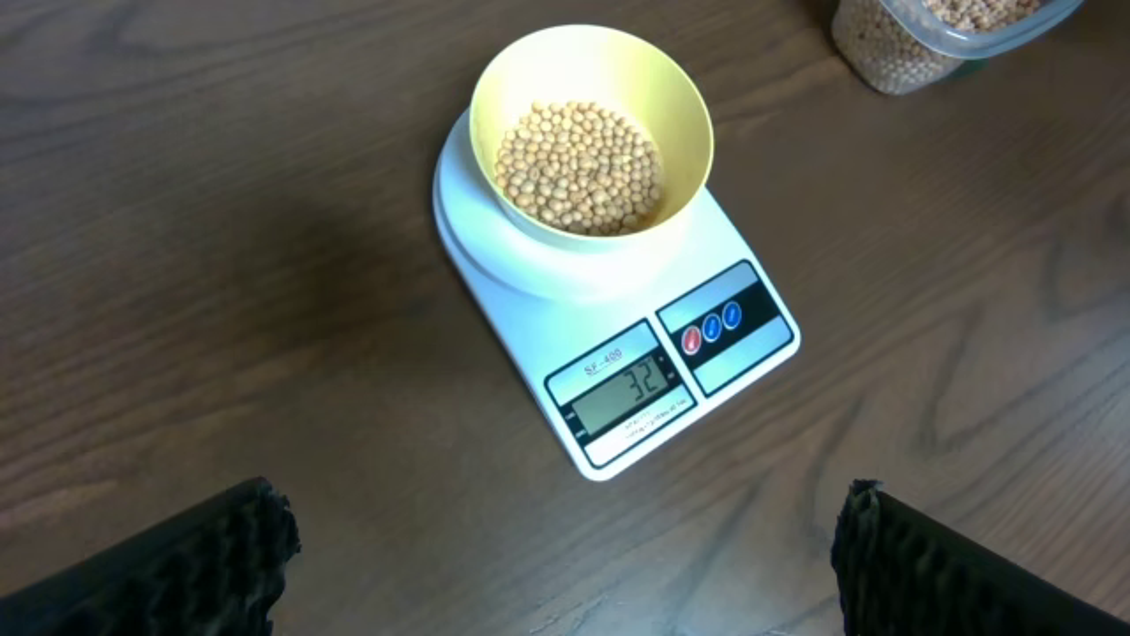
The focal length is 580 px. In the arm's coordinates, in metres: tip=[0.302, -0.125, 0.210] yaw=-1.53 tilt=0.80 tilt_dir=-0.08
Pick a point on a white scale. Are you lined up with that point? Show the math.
White scale: pixel (641, 329)
Going straight down, the gripper lands at: (518, 518)
Offset right in the picture ≈ 0.062 m
Offset up in the picture ≈ 0.099 m
Picture right, in the arm's axes = (cos(yaw), sin(yaw)) = (cos(-1.53), sin(-1.53)) = (0.041, -0.999)
Picture up, in the arm's axes = (-sin(yaw), cos(yaw)) = (0.999, 0.041)
Move = offset right · picture right + offset up · picture up = 0.062 · (0.041, -0.999) + 0.099 · (0.999, 0.041) = (0.101, -0.058) m
Goal = tip + move = (0.302, -0.125) + (0.101, -0.058) = (0.403, -0.183) m
Length of the move = √(0.101² + (-0.058)²) = 0.116 m
Lined up (within 0.02 m)? 0.116 ≥ 0.02, so no
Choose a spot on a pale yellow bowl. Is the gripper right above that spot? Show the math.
Pale yellow bowl: pixel (578, 62)
Going straight down, the gripper lands at: (518, 518)
Offset right in the picture ≈ 0.020 m
Offset up in the picture ≈ 0.227 m
Picture right, in the arm's axes = (cos(yaw), sin(yaw)) = (cos(-1.53), sin(-1.53)) = (0.041, -0.999)
Picture up, in the arm's axes = (-sin(yaw), cos(yaw)) = (0.999, 0.041)
Move = offset right · picture right + offset up · picture up = 0.020 · (0.041, -0.999) + 0.227 · (0.999, 0.041) = (0.228, -0.011) m
Goal = tip + move = (0.302, -0.125) + (0.228, -0.011) = (0.530, -0.136) m
Length of the move = √(0.228² + (-0.011)²) = 0.228 m
Lined up (within 0.02 m)? 0.228 ≥ 0.02, so no
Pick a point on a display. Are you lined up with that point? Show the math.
Display: pixel (638, 382)
Going straight down, the gripper lands at: (518, 518)
Offset right in the picture ≈ 0.061 m
Offset up in the picture ≈ 0.070 m
Picture right, in the arm's axes = (cos(yaw), sin(yaw)) = (cos(-1.53), sin(-1.53)) = (0.041, -0.999)
Picture up, in the arm's axes = (-sin(yaw), cos(yaw)) = (0.999, 0.041)
Move = offset right · picture right + offset up · picture up = 0.061 · (0.041, -0.999) + 0.070 · (0.999, 0.041) = (0.072, -0.058) m
Goal = tip + move = (0.302, -0.125) + (0.072, -0.058) = (0.374, -0.183) m
Length of the move = √(0.072² + (-0.058)²) = 0.092 m
Lined up (within 0.02 m)? 0.092 ≥ 0.02, so no
